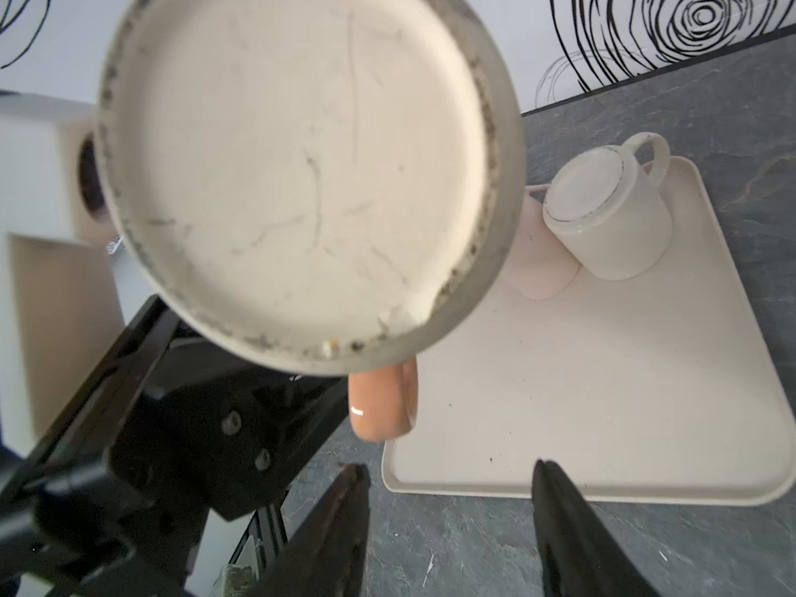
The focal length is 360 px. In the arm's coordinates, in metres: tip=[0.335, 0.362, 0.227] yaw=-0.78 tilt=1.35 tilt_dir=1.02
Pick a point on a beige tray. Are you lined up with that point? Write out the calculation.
Beige tray: pixel (670, 400)
Going straight down, the gripper lands at: (708, 570)
Gap right in the picture ≈ 0.019 m (as if seen from straight overhead; perspective puts the point's pixel left of the landing spot)
Gap up in the picture ≈ 0.088 m
Picture right, in the arm's axes = (cos(yaw), sin(yaw)) = (cos(-0.78), sin(-0.78)) = (0.711, -0.703)
Picture up, in the arm's axes = (-sin(yaw), cos(yaw)) = (0.703, 0.711)
Move = gap right * picture right + gap up * picture up = 0.019 * (0.711, -0.703) + 0.088 * (0.703, 0.711) = (0.075, 0.049) m
New position = tip + move = (0.335, 0.362) + (0.075, 0.049) = (0.410, 0.411) m
Length of the move = sqrt(0.075^2 + 0.049^2) = 0.090 m
Lined up (within 0.02 m)? 0.090 >= 0.02, so no
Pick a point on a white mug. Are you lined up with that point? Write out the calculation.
White mug: pixel (608, 218)
Going straight down, the gripper lands at: (708, 570)
Gap right in the picture ≈ 0.047 m (as if seen from straight overhead; perspective puts the point's pixel left of the landing spot)
Gap up in the picture ≈ 0.187 m
Picture right, in the arm's axes = (cos(yaw), sin(yaw)) = (cos(-0.78), sin(-0.78)) = (0.711, -0.703)
Picture up, in the arm's axes = (-sin(yaw), cos(yaw)) = (0.703, 0.711)
Move = gap right * picture right + gap up * picture up = 0.047 * (0.711, -0.703) + 0.187 * (0.703, 0.711) = (0.165, 0.100) m
New position = tip + move = (0.335, 0.362) + (0.165, 0.100) = (0.500, 0.462) m
Length of the move = sqrt(0.165^2 + 0.100^2) = 0.193 m
Lined up (within 0.02 m)? 0.193 >= 0.02, so no
